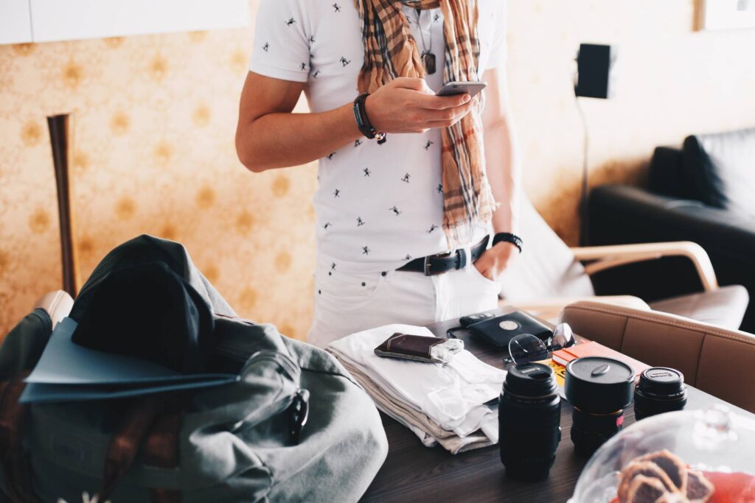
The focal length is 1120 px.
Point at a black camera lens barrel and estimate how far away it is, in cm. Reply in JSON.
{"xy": [529, 421], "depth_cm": 137.6}
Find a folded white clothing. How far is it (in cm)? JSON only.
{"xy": [429, 380], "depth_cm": 156.8}
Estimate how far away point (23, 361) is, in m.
1.382
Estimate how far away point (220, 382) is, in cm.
129.1
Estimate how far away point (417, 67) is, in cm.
186.7
